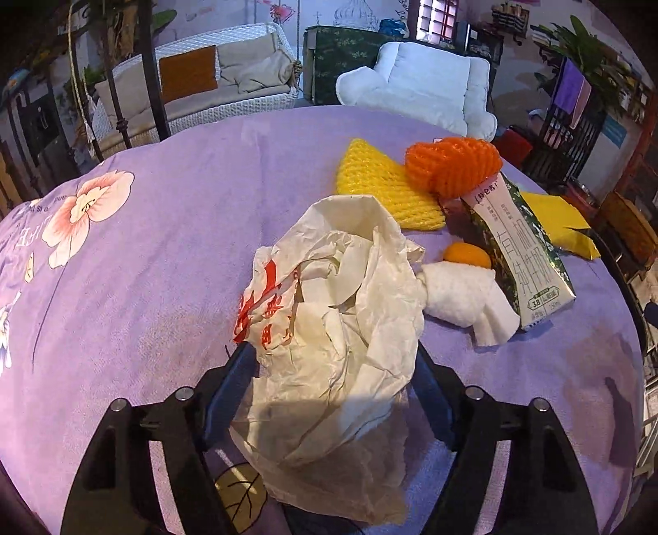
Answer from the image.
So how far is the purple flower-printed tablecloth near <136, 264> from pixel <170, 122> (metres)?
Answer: 1.112
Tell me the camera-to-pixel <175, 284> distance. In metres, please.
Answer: 0.144
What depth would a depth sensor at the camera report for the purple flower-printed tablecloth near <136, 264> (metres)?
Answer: 0.149
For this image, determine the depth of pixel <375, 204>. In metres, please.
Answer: 0.117
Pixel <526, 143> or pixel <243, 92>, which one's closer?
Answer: pixel <243, 92>
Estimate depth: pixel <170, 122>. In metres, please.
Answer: 0.809
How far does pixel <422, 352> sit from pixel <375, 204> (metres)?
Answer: 0.071
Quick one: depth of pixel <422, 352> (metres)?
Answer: 0.095
